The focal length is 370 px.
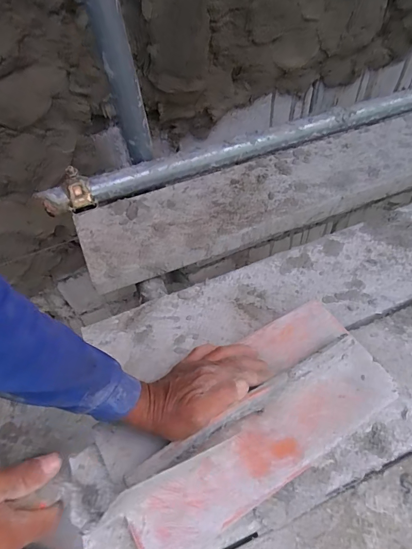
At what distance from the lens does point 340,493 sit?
0.39m

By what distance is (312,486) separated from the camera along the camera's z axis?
38.8cm

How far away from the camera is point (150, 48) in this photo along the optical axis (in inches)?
25.69

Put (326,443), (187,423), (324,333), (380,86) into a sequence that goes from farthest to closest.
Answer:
1. (380,86)
2. (324,333)
3. (326,443)
4. (187,423)

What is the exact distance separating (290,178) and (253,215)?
0.10 meters

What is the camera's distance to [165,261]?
0.58m

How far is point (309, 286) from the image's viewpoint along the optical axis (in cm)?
54.0

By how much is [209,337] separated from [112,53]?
0.41 meters

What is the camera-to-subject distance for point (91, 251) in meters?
0.58

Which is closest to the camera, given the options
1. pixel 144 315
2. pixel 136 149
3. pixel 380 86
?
pixel 144 315

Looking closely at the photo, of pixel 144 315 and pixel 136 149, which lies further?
pixel 136 149

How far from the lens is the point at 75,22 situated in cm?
60.5

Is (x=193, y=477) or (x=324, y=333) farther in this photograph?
(x=324, y=333)

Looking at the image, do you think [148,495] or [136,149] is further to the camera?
[136,149]

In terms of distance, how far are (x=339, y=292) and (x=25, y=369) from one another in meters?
0.41

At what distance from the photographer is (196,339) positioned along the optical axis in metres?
0.50

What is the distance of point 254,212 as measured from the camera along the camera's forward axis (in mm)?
610

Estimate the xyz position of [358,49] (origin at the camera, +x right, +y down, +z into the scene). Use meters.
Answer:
(0.356, -0.526, 0.865)

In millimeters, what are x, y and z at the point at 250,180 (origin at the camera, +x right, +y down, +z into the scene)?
(78, -164, 645)

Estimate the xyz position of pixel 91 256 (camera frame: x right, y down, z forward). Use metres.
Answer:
(-0.178, -0.027, 0.577)

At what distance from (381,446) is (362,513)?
71 millimetres

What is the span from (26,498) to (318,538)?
0.911 ft

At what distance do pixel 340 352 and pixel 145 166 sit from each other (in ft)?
1.44
